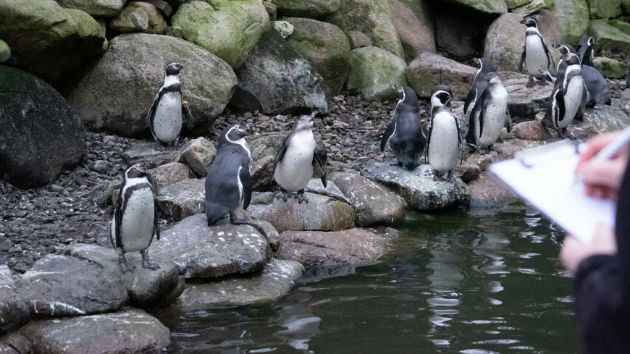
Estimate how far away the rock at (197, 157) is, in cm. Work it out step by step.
Edge pixels: (210, 141), (194, 174)
Real span ≈ 27.9 cm
Span in pixels = sqrt((210 - 194)^2 + (174 - 141)^2) = 37 px
Focal length ≈ 980 px
Distance = focal length * real span / span in pixels = 980 * 27.9 / 37 = 739.0 cm
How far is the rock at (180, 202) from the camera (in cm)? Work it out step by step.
Edge pixels: (156, 199), (204, 199)
Real span ≈ 32.4 cm
Span in pixels = 204 - 156 = 48 px
Distance = focal length * real span / span in pixels = 980 * 32.4 / 48 = 661.5 cm
